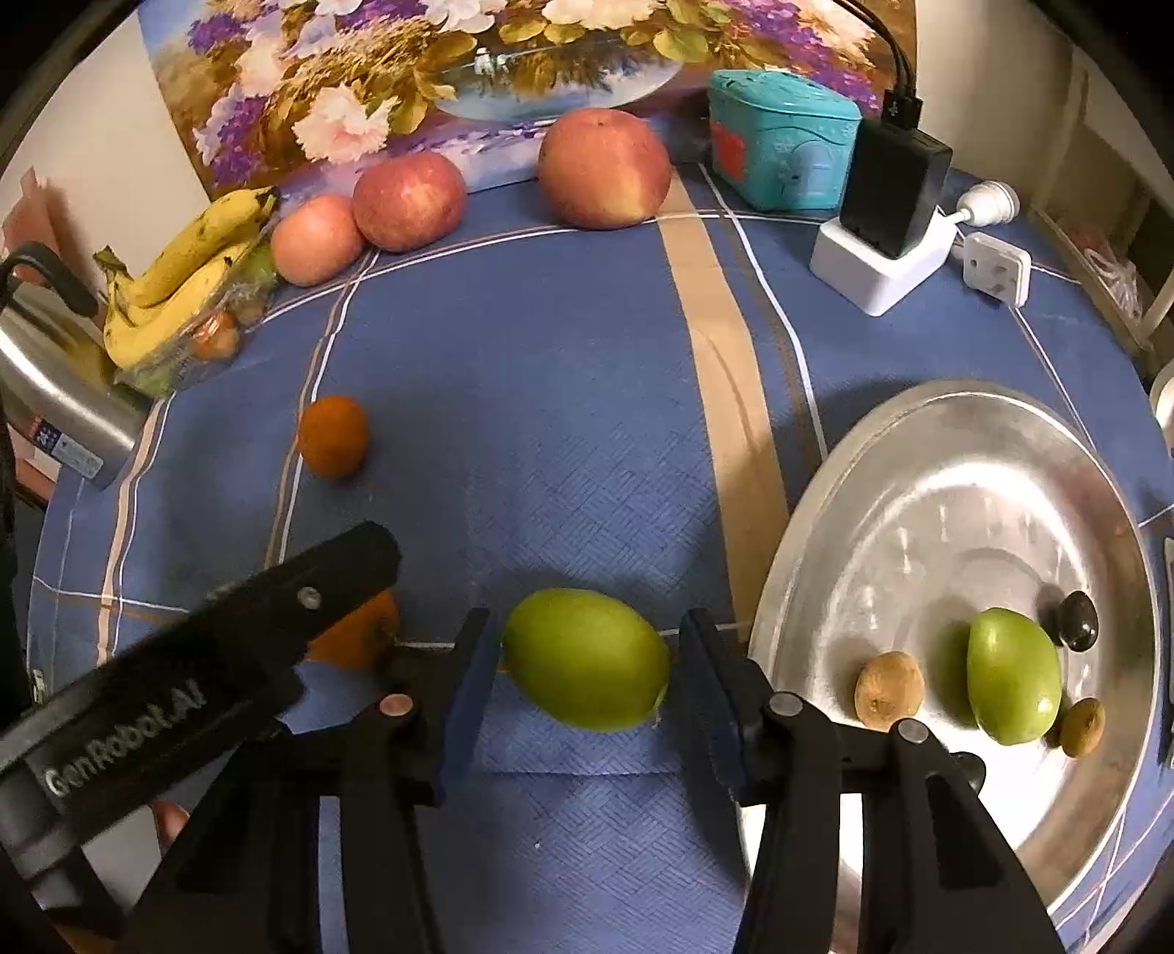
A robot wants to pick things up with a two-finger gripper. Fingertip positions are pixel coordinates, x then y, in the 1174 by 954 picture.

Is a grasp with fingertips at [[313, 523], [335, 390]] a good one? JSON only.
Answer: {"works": true}

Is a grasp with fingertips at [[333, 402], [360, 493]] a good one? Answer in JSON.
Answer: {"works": true}

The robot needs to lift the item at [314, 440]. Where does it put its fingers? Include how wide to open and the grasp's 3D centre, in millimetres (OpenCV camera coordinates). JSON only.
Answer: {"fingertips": [[305, 495], [382, 395]], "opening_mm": 58, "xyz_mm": [-110, -27, 182]}

